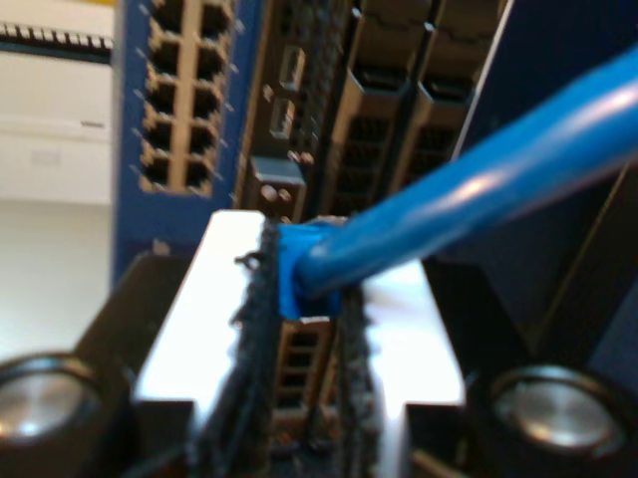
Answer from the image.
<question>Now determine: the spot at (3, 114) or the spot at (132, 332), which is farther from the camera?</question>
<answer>spot at (3, 114)</answer>
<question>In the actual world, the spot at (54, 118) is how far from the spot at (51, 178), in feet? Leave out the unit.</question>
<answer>1.0</answer>
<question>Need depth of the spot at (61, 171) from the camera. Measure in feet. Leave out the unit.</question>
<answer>9.9</answer>
